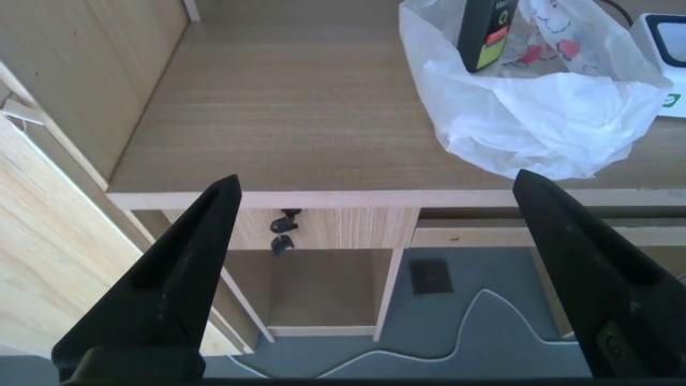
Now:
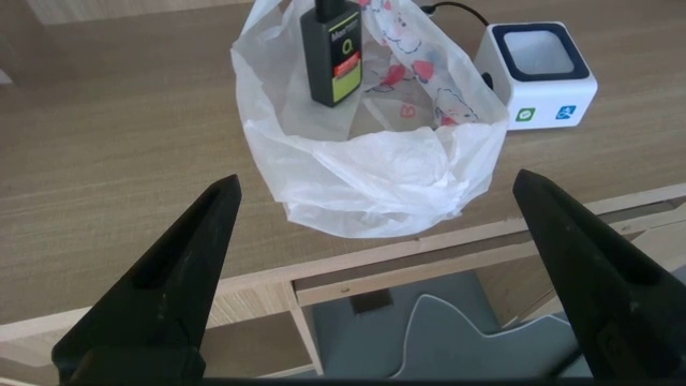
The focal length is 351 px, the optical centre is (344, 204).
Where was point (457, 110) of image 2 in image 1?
hidden
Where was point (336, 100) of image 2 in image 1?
[478, 66]
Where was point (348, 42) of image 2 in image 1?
[505, 13]
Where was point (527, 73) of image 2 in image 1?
[678, 59]
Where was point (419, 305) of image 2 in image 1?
[478, 299]
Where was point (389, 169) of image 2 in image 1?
[566, 107]
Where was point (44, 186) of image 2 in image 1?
[231, 99]
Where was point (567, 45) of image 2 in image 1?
out of view
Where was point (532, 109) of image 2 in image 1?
[676, 96]
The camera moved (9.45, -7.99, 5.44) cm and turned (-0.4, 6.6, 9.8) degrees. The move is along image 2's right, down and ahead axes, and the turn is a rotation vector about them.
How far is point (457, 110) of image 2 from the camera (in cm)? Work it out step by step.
Match in image 1: hidden, so can't triangulate
Depth by eye: about 32.0 cm
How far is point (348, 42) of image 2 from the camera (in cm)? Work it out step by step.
Match in image 1: (505, 13)
Lens distortion: small
Corrected for the turn = (505, 13) rotated by (0.4, -6.6, -9.8) degrees = (426, -3)
Parallax in x = 426 - 348 = 78 px
Pixels from centre = 426 - 344 = 82 px
Depth = (focal length * move right - pixels from centre * move ahead) / parallax = (351 * 9.45 - 82 * 5.44) / 78 = (3316.95 - 446.08) / 78 = 2870.87 / 78 = 36.8 cm
